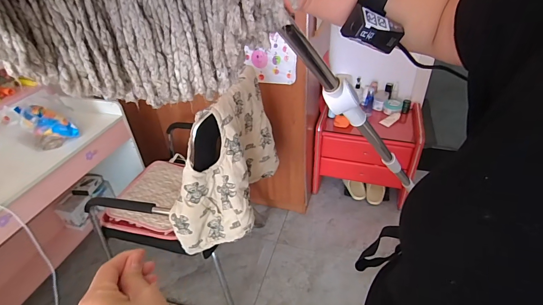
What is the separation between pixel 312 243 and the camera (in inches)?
62.46

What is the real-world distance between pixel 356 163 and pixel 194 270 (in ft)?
3.28

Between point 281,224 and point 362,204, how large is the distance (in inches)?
19.24

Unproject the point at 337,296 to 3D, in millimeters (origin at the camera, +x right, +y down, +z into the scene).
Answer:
(294, 639, 1345)

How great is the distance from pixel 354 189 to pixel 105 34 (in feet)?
5.59

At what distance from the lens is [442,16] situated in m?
0.35

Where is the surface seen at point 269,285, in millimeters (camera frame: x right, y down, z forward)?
(-10, 613, 1395)

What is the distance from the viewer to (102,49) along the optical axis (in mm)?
217

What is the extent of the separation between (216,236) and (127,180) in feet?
2.93

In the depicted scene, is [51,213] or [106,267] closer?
[106,267]

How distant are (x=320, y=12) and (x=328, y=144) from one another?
1.31 metres

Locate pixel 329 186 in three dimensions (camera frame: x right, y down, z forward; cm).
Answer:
(36.2, 21.5, 188.6)

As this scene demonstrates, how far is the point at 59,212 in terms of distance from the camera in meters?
1.42

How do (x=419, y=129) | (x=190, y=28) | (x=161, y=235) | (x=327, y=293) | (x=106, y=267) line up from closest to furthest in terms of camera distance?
1. (x=190, y=28)
2. (x=106, y=267)
3. (x=161, y=235)
4. (x=327, y=293)
5. (x=419, y=129)

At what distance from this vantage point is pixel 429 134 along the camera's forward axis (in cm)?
215.0

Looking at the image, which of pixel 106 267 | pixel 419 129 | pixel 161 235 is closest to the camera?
pixel 106 267

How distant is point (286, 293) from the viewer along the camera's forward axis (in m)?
1.36

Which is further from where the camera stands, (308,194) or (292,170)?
(308,194)

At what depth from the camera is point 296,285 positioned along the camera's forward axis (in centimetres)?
138.8

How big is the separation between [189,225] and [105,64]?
2.476ft

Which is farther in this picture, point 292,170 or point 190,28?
point 292,170

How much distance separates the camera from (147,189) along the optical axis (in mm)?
1284

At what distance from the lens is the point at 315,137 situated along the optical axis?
161.4 centimetres
